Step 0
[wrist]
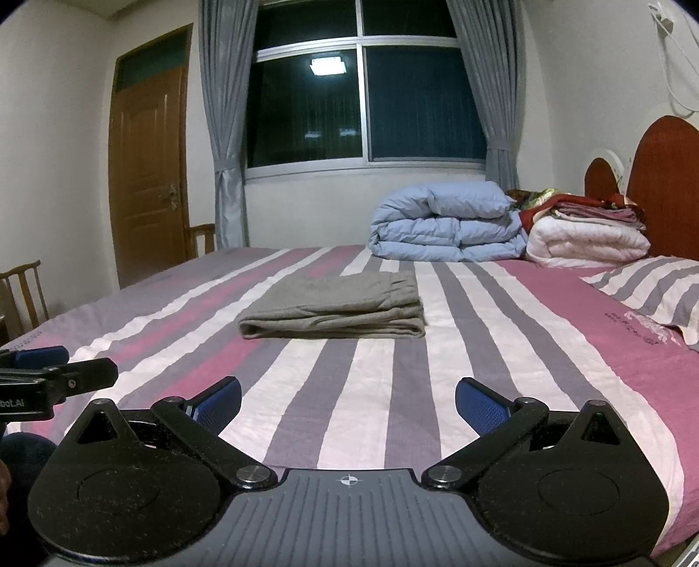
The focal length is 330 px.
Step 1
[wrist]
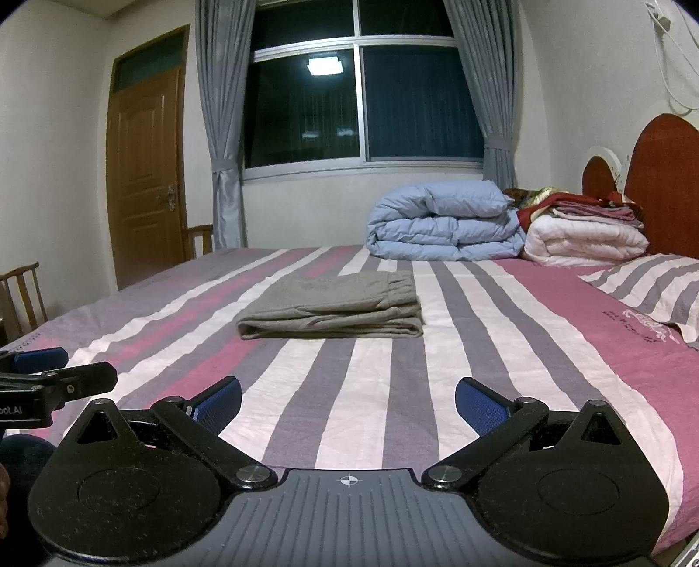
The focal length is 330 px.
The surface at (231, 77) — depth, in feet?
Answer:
5.2 feet
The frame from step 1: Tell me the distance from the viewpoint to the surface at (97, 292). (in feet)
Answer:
6.6 feet
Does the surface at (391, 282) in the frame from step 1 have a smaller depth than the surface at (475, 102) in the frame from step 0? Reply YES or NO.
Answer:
YES
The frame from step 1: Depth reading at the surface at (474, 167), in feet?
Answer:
5.9 feet
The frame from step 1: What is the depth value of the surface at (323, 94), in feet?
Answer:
5.9 feet
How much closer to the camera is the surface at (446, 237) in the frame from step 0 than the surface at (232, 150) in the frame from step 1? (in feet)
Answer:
2.5 feet
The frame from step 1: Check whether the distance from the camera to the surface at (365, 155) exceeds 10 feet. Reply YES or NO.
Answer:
NO
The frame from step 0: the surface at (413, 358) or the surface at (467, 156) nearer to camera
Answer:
The surface at (413, 358)
